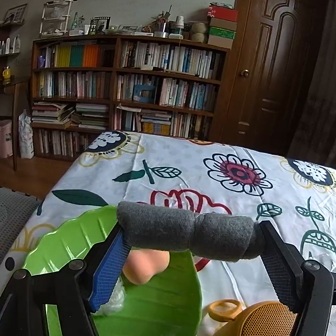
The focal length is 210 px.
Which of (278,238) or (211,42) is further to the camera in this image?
(211,42)

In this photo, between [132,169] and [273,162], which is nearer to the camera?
[132,169]

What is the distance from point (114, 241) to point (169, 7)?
1.771 metres

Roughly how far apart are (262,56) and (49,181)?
2022 mm

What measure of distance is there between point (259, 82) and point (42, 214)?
5.982 feet

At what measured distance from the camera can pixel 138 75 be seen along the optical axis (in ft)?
4.852

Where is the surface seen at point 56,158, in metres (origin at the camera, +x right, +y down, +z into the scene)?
(-1.044, -0.086, 1.771)

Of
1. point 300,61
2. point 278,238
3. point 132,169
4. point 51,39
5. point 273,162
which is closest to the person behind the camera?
point 278,238

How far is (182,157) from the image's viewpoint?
46.8 cm

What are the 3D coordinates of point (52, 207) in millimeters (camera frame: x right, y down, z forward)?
(-180, 61, 286)

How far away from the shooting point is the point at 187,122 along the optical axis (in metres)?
1.623

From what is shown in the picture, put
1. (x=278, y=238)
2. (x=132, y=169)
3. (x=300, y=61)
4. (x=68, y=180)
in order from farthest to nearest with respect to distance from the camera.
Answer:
(x=300, y=61), (x=132, y=169), (x=68, y=180), (x=278, y=238)

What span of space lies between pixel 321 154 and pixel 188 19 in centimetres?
150.3

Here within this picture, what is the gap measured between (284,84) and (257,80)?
0.279m

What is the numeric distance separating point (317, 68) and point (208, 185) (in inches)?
65.97

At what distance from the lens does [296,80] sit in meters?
1.545

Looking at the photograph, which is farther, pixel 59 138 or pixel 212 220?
pixel 59 138

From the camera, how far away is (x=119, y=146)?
0.481 metres

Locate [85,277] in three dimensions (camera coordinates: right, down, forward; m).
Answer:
(-0.033, 0.042, 0.069)

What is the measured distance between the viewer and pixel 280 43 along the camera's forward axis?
1.398 metres

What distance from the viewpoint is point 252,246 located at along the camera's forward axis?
94 mm

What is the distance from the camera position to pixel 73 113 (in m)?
1.595

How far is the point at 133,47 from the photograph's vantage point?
137.8 centimetres
